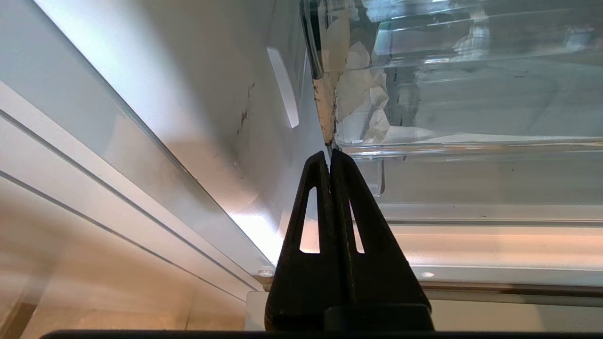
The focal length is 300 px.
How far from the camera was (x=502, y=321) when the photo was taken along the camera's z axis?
19.9 centimetres

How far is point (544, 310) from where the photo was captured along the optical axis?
0.656ft

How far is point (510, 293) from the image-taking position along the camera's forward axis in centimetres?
20.7

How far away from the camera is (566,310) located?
0.656 ft

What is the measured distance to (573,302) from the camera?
20.2 centimetres

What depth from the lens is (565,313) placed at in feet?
0.652
